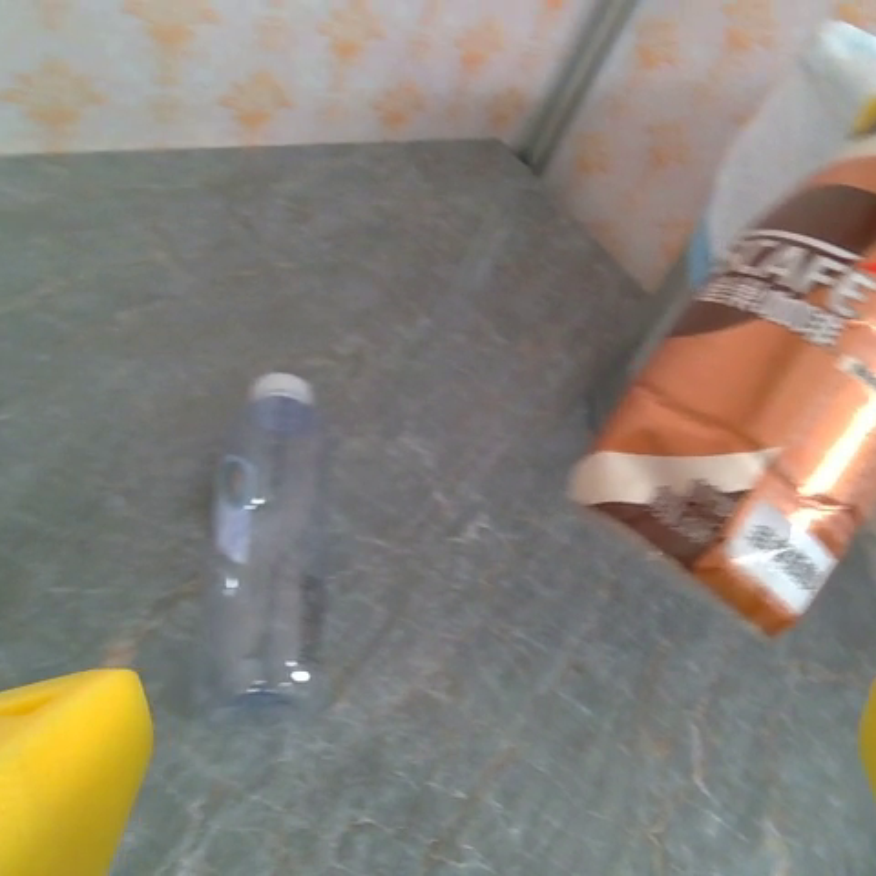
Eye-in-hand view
Which side of the orange-labelled bottle located at x=814, y=385 is the midpoint between the orange-labelled bottle located at x=814, y=385 and the white cap located at x=283, y=387, left or right?
Answer: Left.
If this photo were flipped horizontally, which side of the orange-labelled bottle located at x=814, y=385 would the white cap located at x=283, y=387 appear on, right or left?
Answer: Right.
Is the sign of range_to(the orange-labelled bottle located at x=814, y=385) minus range_to(the white cap located at x=283, y=387) negative or positive?
Answer: Negative.
If the white cap located at x=283, y=387 and the orange-labelled bottle located at x=814, y=385 were towed in a line straight toward the camera, would the orange-labelled bottle located at x=814, y=385 be in front?
Answer: Yes.
